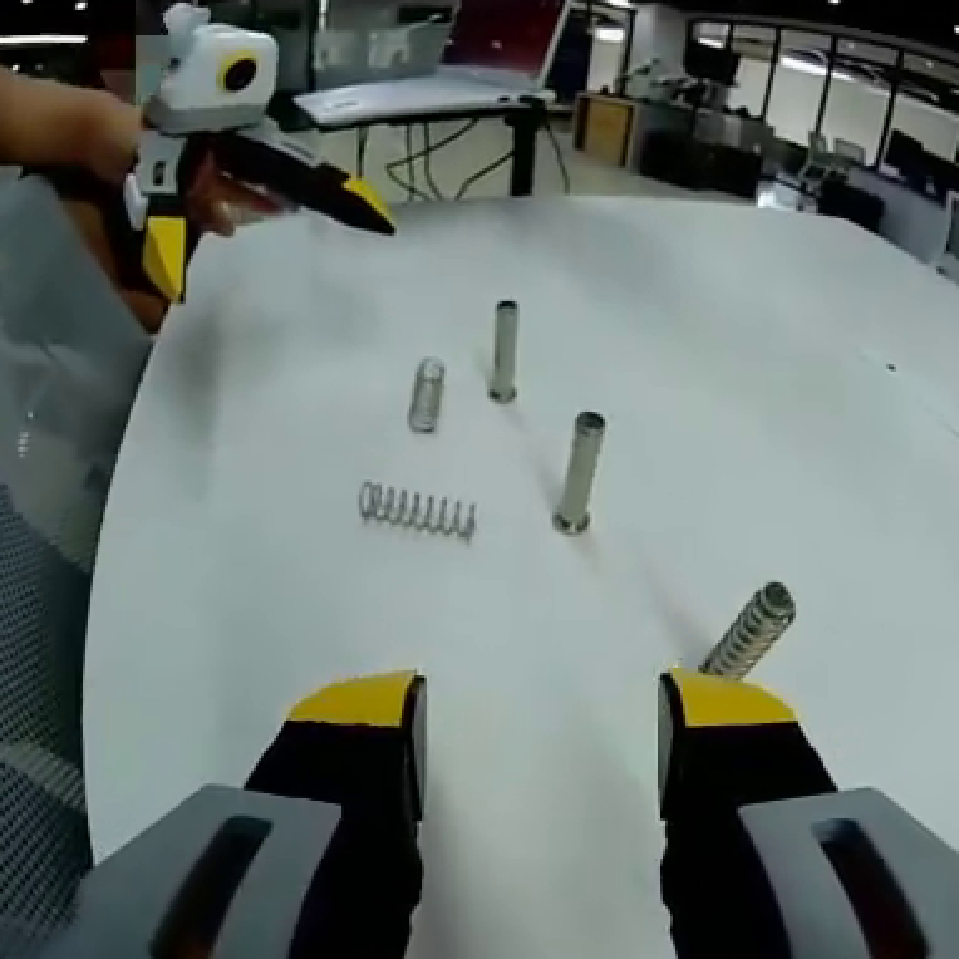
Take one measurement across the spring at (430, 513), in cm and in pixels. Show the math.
Physical span ≈ 5.4 cm
Edge pixels: (361, 499), (476, 523)
Span in the image = sqrt((476 - 361)^2 + (523 - 499)^2) = 117 px
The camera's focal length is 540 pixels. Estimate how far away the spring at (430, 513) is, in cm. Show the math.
Depth = focal length * physical span / span in the image = 540 * 5.4 / 117 = 24.9 cm
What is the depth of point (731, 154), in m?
4.030
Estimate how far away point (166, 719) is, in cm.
14.4
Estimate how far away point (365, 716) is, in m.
0.085
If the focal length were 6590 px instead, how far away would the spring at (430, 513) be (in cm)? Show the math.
Depth = focal length * physical span / span in the image = 6590 * 5.4 / 117 = 304.2 cm
